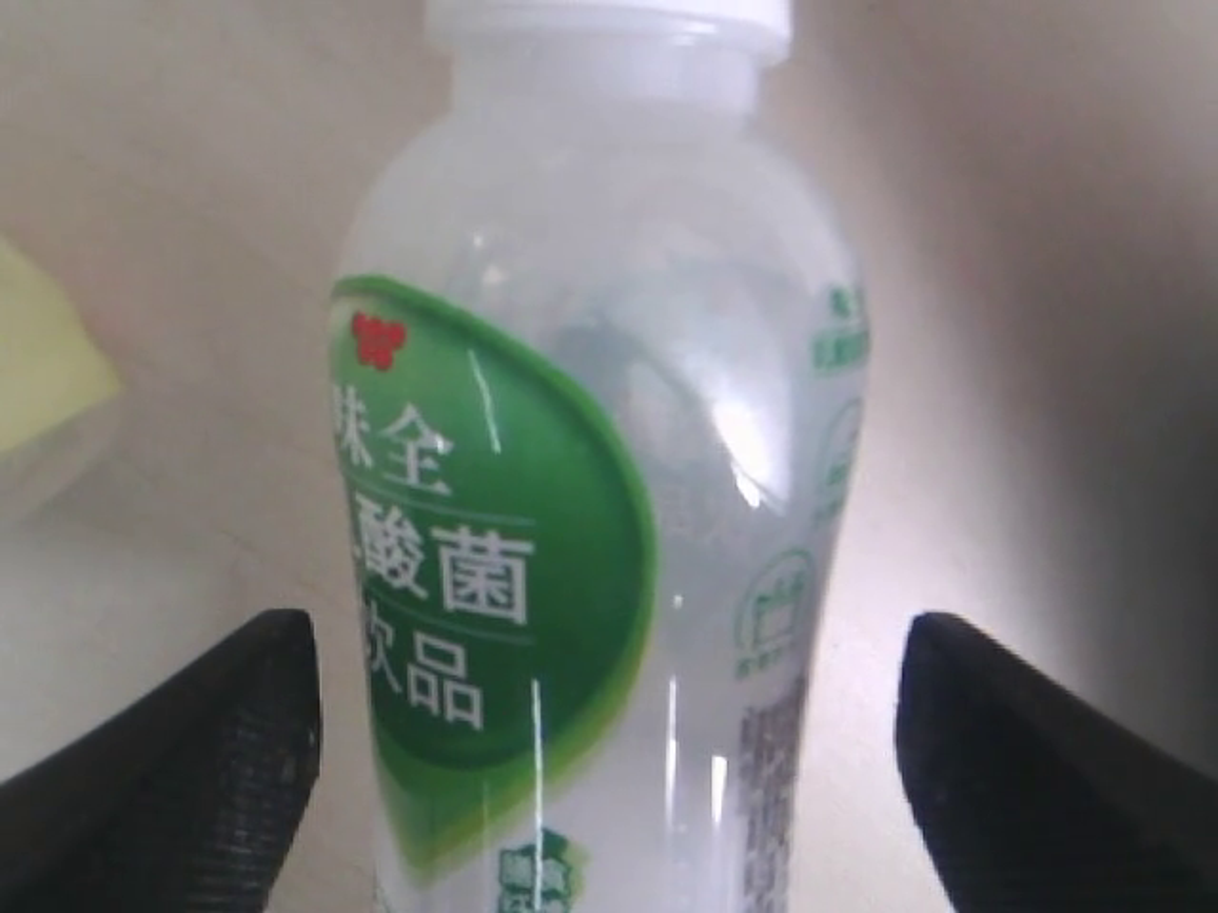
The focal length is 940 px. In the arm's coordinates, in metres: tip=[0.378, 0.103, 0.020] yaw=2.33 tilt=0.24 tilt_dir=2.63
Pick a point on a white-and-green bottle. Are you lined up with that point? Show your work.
White-and-green bottle: at (598, 322)
Where the gripper would land: (617, 682)
Gap right in the image ≈ -0.008 m
Gap up in the image ≈ 0.051 m
Image right, in the arm's axes = (cos(yaw), sin(yaw)) = (cos(2.33), sin(2.33)) = (-0.688, 0.725)
Image up, in the arm's axes = (-sin(yaw), cos(yaw)) = (-0.725, -0.688)
Move = gap right × image right + gap up × image up = -0.008 × (-0.688, 0.725) + 0.051 × (-0.725, -0.688) = (-0.031, -0.041) m
Goal = tip + move = (0.378, 0.103) + (-0.031, -0.041) = (0.347, 0.062) m
Distance to move = √((-0.031)² + (-0.041)²) = 0.051 m
Lined up (within 0.02 m)? 0.051 ≥ 0.02, so no
